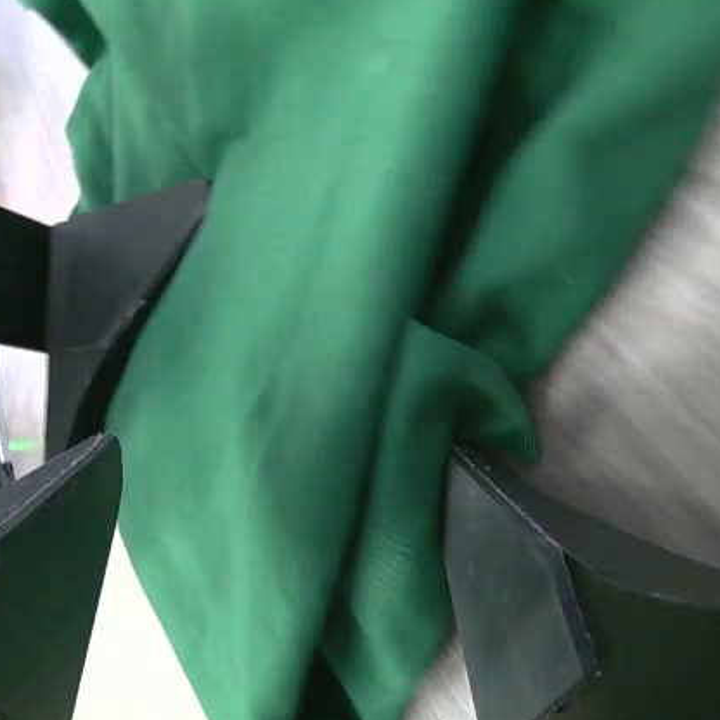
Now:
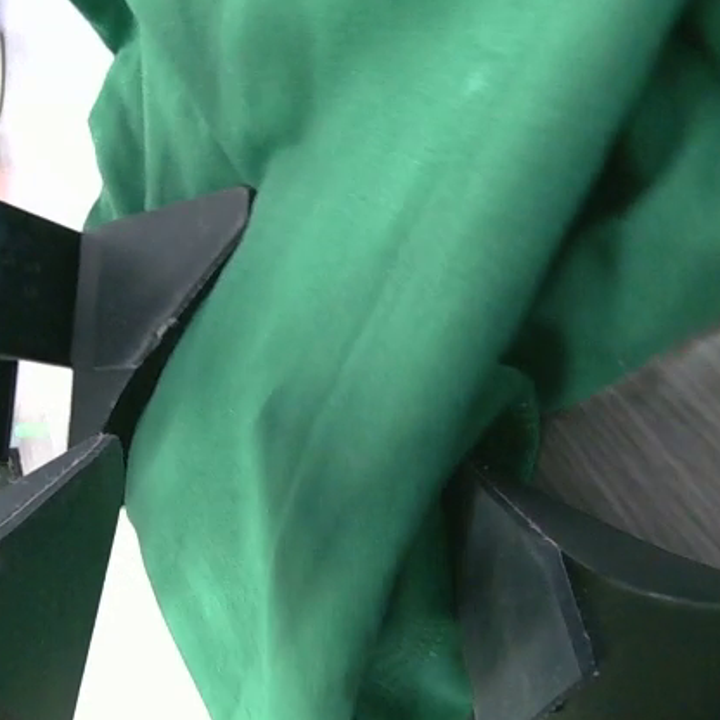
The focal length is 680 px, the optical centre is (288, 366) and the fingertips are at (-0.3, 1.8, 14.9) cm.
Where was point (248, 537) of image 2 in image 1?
[215, 492]
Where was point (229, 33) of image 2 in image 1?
[181, 39]
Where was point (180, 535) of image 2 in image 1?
[151, 494]
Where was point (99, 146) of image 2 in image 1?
[75, 151]
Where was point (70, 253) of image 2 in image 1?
[41, 245]
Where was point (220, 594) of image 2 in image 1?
[188, 542]
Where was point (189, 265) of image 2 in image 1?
[154, 251]
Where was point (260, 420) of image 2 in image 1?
[223, 393]
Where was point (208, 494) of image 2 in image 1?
[176, 458]
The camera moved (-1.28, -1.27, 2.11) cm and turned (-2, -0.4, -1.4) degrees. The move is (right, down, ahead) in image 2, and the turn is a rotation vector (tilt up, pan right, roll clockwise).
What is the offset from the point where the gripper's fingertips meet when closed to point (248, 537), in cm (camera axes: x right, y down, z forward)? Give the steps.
Match in image 1: (215, 492)
Lens distortion: small
Corrected for the turn = (215, 492) rotated by (2, 0.4, 1.4) degrees = (217, 466)
Disparity in y = 466 - 537 = -71 px
Pixels from centre = 466 - 366 = 100 px
Depth = (focal length · move down - pixels from centre · move ahead) / disparity = (680 · (-1.27) - 100 · 2.11) / (-71) = (-863.6 - 211) / (-71) = -1074.6 / (-71) = 15.1 cm
Right of the camera = (x - centre x) · depth / focal length = (248 - 288) · 15.1 / 680 = -0.9 cm
Down from the camera = (y - centre y) · depth / focal length = (537 - 366) · 15.1 / 680 = 3.8 cm
Offset = (right, down, depth) - fingertips = (-0.9, 3.8, 15.1) - (-0.3, 1.8, 14.9) = (-0.6, 2.0, 0.2) cm
If I closed now, would that point be between the fingertips? maybe
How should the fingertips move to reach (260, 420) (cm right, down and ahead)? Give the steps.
Match in image 1: (223, 393)
Lens distortion: small
Corrected for the turn = (223, 393) rotated by (2, 0.4, 1.4) degrees = (227, 368)
Disparity in y = 368 - 420 = -52 px
Pixels from centre = 368 - 366 = 2 px
Depth = (focal length · move down - pixels from centre · move ahead) / disparity = (680 · (-1.27) - 2 · 2.11) / (-52) = (-863.6 - 4.22) / (-52) = -867.82 / (-52) = 16.7 cm
Right of the camera = (x - centre x) · depth / focal length = (260 - 288) · 16.7 / 680 = -0.7 cm
Down from the camera = (y - centre y) · depth / focal length = (420 - 366) · 16.7 / 680 = 1.3 cm
Offset = (right, down, depth) - fingertips = (-0.7, 1.3, 16.7) - (-0.3, 1.8, 14.9) = (-0.4, -0.5, 1.8) cm
If I closed now, would that point be between the fingertips? maybe
